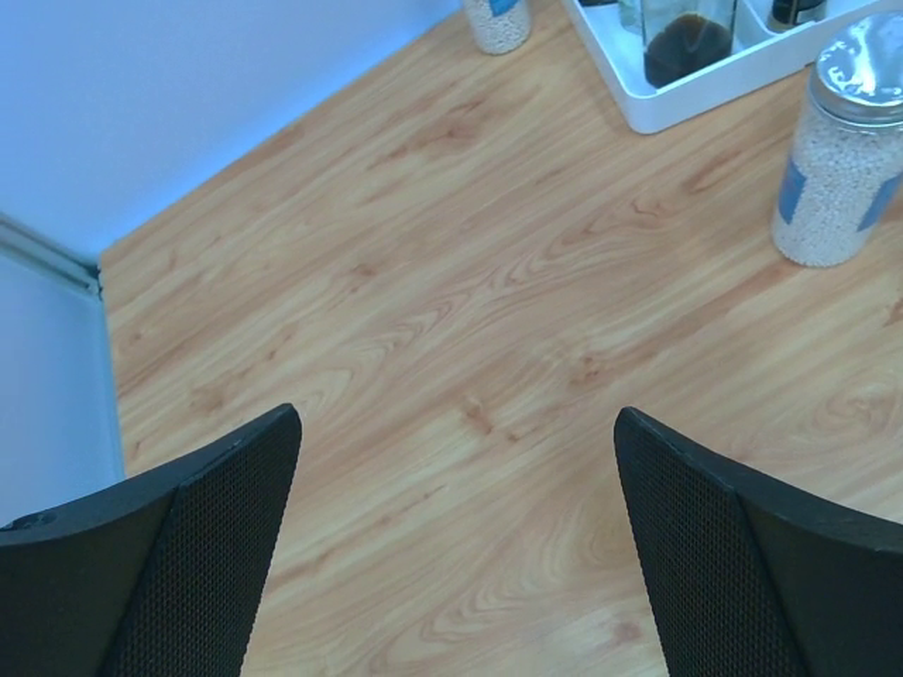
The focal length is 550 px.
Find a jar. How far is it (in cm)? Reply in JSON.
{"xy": [500, 21], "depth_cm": 51.2}
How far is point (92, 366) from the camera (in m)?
0.62
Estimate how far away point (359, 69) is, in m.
0.62
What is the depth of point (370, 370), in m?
0.46
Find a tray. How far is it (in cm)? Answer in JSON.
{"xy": [766, 57], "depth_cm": 40.6}
